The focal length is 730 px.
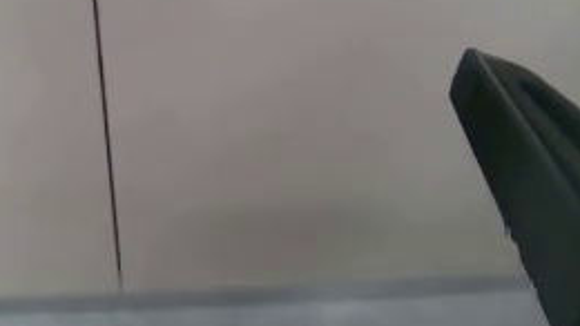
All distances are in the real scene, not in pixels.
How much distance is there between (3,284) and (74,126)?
9.19 inches

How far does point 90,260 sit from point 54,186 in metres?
0.112

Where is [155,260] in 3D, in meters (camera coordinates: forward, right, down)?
(0.685, -0.129, 0.092)

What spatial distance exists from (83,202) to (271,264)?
20.3 centimetres

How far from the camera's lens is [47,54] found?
478mm

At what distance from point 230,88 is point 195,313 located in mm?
404

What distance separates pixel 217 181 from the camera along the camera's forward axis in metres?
0.613

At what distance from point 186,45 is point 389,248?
0.327 m

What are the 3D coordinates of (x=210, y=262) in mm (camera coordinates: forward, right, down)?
(703, -78, 95)

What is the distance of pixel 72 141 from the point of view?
545 mm

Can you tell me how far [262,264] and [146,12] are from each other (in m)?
0.325

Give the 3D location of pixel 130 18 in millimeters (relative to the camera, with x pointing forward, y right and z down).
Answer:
(470, -106, -95)

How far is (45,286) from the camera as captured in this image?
69.1 cm

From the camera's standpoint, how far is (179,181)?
605mm

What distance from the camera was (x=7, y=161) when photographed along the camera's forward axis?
0.549 m

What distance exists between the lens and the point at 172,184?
1.988 feet

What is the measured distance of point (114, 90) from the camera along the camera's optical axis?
1.685 feet

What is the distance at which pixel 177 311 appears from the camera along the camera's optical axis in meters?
0.857
